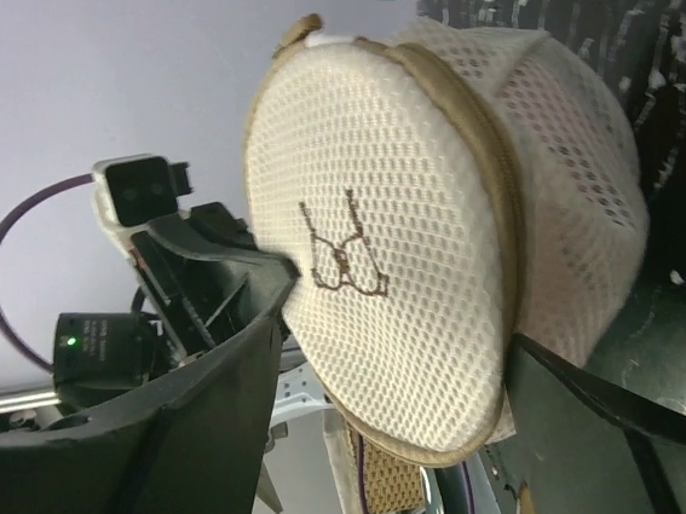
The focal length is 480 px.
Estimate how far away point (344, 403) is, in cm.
21.8
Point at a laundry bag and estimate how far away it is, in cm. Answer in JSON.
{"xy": [442, 174], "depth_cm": 13.3}
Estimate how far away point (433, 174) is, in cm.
13.6
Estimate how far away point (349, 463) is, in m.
0.878
